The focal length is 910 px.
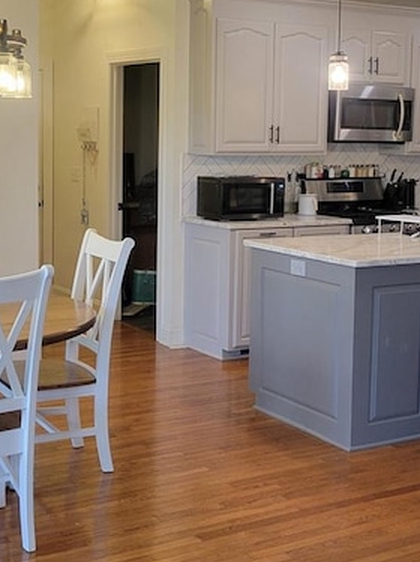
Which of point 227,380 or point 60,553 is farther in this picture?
point 227,380

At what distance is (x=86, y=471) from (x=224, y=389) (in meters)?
1.51

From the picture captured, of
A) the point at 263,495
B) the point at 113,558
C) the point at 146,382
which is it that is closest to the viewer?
the point at 113,558

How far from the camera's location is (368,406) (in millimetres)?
4438

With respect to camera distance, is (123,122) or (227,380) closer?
(227,380)

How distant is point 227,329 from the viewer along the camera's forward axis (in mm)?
6128

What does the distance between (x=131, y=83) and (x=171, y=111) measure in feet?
3.98

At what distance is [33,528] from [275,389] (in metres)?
1.88

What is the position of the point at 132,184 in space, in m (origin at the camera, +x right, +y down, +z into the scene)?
(-0.64, -0.80, 7.44)

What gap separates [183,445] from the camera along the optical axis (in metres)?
4.48

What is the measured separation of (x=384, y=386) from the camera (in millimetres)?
4466

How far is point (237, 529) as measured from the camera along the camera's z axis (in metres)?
3.53

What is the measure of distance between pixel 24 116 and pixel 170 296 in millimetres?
1686

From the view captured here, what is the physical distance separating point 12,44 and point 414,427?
8.85 feet

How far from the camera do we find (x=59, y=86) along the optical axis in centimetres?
783

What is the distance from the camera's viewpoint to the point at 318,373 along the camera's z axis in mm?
4574

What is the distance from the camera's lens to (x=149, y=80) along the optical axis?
7.53m

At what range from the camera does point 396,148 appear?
722cm

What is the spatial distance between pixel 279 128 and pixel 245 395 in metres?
2.12

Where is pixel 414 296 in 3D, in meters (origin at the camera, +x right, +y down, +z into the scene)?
(1.00, 0.07, 4.45)

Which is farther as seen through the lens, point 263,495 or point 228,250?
point 228,250

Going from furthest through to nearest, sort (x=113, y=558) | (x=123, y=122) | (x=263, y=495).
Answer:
1. (x=123, y=122)
2. (x=263, y=495)
3. (x=113, y=558)

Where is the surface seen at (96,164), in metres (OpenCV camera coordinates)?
(-0.93, -0.95, 7.35)
